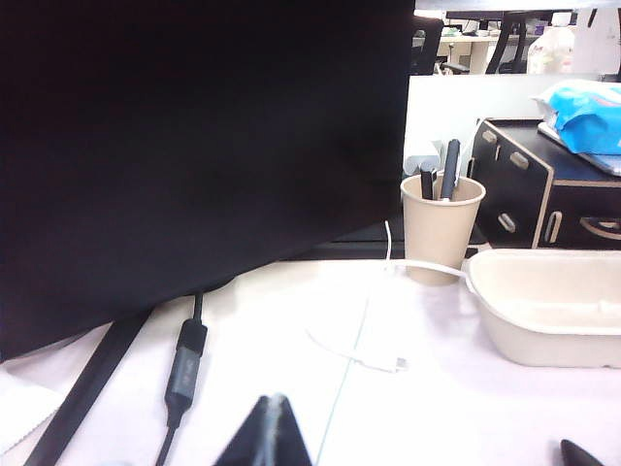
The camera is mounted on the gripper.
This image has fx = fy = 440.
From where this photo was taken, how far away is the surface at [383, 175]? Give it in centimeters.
The surface at [383, 175] sits 42.7 cm from the camera.

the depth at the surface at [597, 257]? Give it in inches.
In camera coordinates, the surface at [597, 257] has a depth of 14.8 in.

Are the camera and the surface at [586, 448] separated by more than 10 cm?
Yes

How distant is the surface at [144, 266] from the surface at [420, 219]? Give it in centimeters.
The actual distance between the surface at [420, 219] and the surface at [144, 266] is close to 24.0 cm.

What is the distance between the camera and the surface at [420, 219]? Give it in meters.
The distance between the lens and the surface at [420, 219] is 0.405 m.

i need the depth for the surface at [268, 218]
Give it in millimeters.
Seen from the camera, the surface at [268, 218] lies at a depth of 375 mm.

